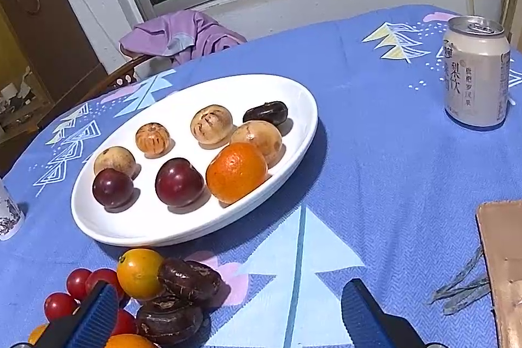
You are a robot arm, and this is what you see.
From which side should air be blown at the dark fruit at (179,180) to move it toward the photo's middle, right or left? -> left
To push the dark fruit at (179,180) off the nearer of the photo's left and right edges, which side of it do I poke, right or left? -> right
